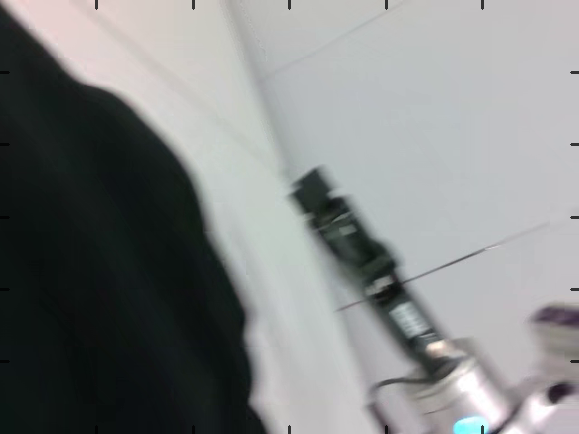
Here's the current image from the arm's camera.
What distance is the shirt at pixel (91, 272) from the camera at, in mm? 238
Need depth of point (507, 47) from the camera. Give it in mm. 655
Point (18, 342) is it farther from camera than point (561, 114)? no
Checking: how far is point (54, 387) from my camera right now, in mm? 195
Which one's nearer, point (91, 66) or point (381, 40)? point (91, 66)
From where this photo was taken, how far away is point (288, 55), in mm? 750
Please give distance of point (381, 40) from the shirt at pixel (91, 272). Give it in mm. 571
